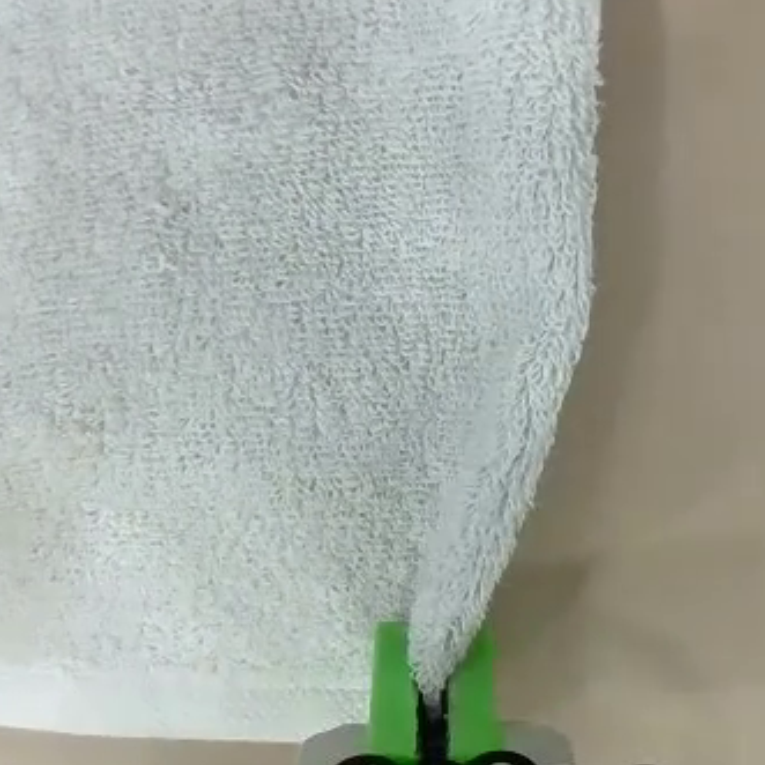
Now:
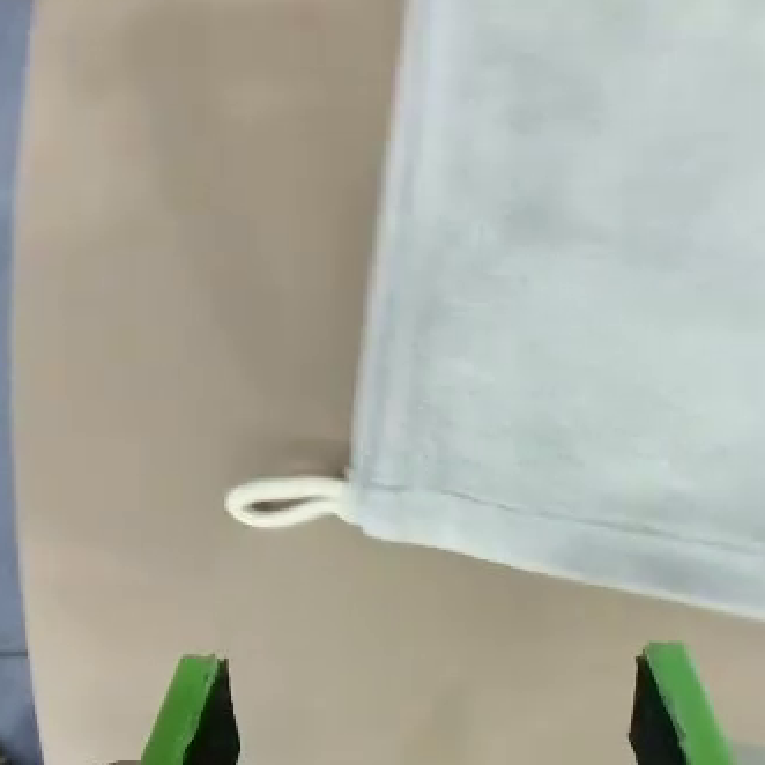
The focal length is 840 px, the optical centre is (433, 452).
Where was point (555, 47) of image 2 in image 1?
out of view
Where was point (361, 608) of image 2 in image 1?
out of view
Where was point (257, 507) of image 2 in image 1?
out of view
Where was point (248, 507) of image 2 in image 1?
out of view
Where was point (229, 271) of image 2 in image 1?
out of view
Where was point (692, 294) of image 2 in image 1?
out of view
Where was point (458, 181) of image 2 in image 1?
out of view
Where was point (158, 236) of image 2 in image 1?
out of view
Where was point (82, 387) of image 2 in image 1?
out of view
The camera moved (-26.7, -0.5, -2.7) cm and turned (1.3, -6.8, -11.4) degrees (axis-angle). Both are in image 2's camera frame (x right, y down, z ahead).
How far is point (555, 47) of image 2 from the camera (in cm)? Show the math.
Same point in image 1: out of view, so can't triangulate
Depth by eye ≈ 19.2 cm
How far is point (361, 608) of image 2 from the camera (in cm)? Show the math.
Same point in image 1: out of view, so can't triangulate
Depth by eye ≈ 25.2 cm
